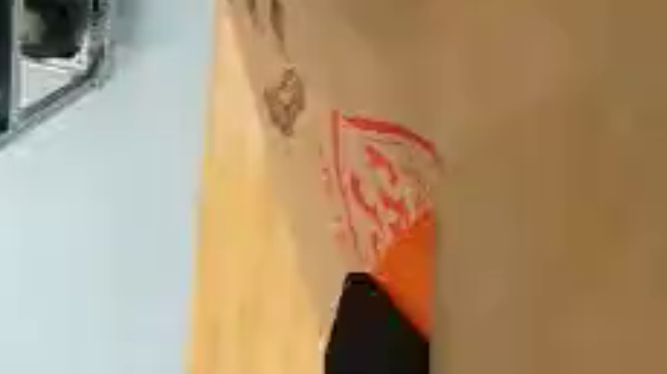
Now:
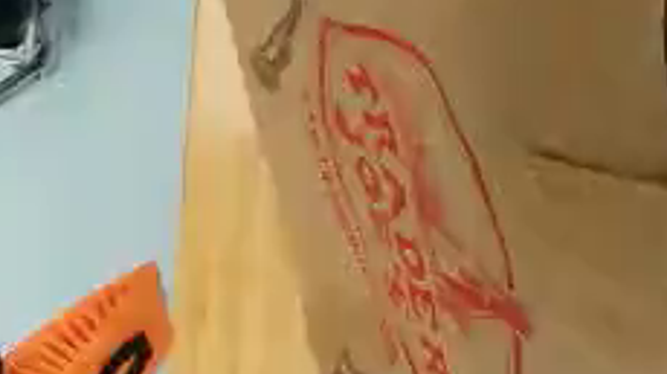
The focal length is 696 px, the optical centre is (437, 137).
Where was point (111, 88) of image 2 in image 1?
[163, 99]
